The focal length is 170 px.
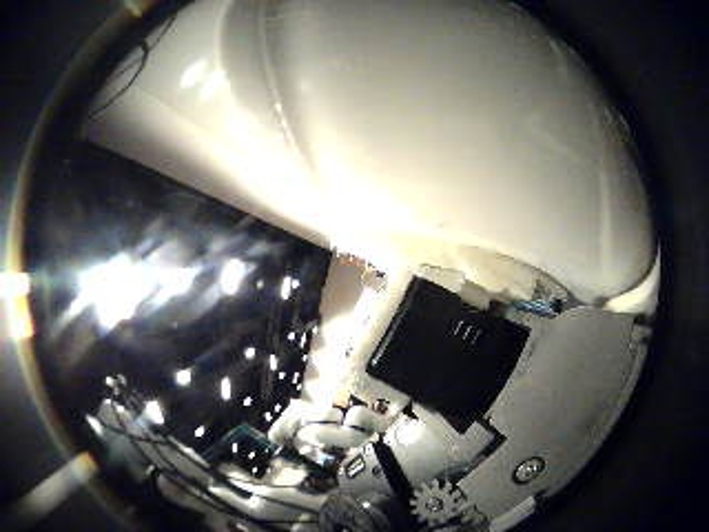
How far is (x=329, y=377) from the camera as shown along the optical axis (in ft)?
17.150

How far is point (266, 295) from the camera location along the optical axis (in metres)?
3.745

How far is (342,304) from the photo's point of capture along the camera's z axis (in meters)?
5.814

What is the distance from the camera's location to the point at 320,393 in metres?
5.145

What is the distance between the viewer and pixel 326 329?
226.52 inches

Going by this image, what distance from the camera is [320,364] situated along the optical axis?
17.938ft

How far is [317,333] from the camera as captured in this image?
5.831 meters
